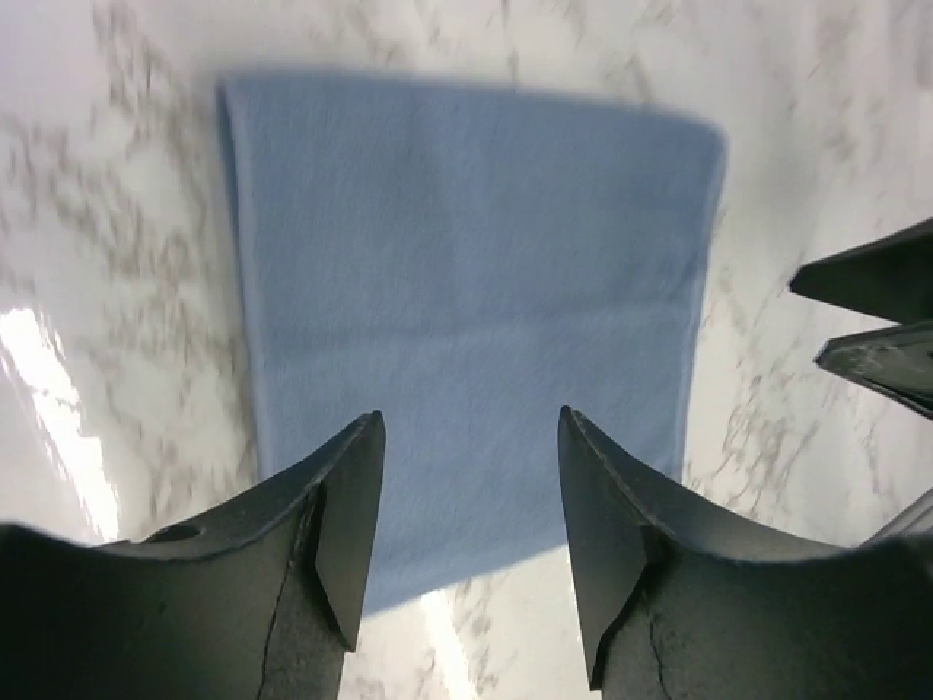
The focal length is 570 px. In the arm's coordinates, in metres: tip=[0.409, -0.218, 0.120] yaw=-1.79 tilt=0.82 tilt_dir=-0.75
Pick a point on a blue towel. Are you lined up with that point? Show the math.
Blue towel: at (471, 261)
Going straight down, the gripper lands at: (345, 351)
Offset right in the image ≈ 0.062 m
Offset up in the image ≈ 0.036 m
Image right, in the arm's axes = (cos(yaw), sin(yaw)) = (cos(-1.79), sin(-1.79)) = (-0.217, -0.976)
Image up, in the arm's axes = (-sin(yaw), cos(yaw)) = (0.976, -0.217)
Move = offset right * image right + offset up * image up = 0.062 * (-0.217, -0.976) + 0.036 * (0.976, -0.217) = (0.022, -0.068) m
Goal = tip + move = (0.409, -0.218) + (0.022, -0.068) = (0.431, -0.286) m
Length of the move = sqrt(0.022^2 + (-0.068)^2) = 0.071 m
Lined up (within 0.02 m)? 0.071 >= 0.02, so no
